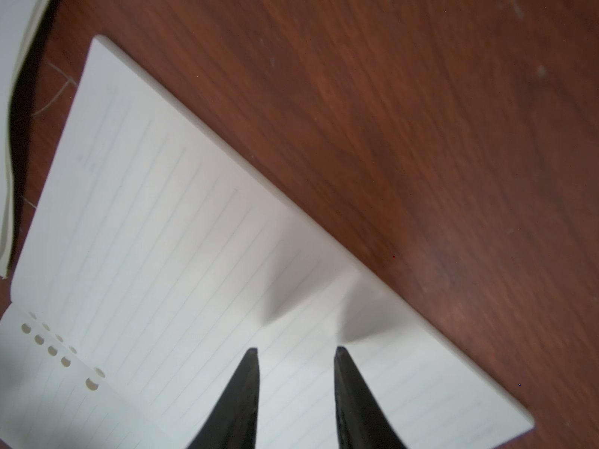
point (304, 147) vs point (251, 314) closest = point (304, 147)
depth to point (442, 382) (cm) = 10.4
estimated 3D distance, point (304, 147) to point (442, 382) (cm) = 10.5
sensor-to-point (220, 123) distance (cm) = 9.3
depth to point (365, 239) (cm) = 9.3
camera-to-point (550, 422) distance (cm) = 9.9
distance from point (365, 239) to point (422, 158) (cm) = 3.2
